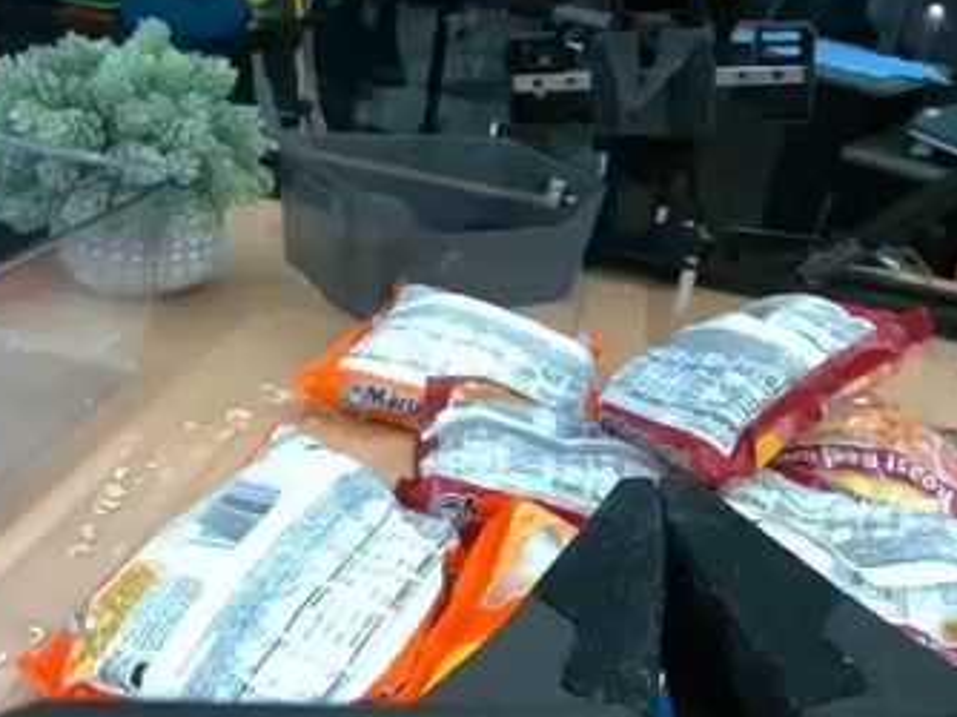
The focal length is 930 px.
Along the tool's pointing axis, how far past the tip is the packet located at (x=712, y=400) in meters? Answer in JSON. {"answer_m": 0.241}
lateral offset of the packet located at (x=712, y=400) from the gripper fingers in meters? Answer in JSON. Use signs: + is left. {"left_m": -0.047}
